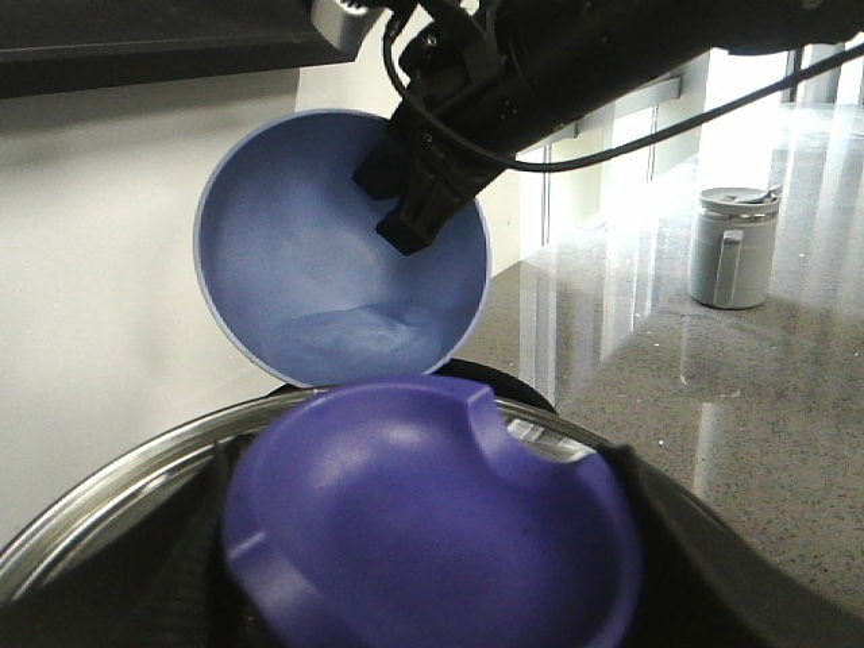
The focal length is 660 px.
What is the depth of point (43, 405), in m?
0.443
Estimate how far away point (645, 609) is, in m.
0.075
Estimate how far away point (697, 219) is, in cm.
78.0
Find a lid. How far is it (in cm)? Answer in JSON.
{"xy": [392, 520], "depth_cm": 8.6}
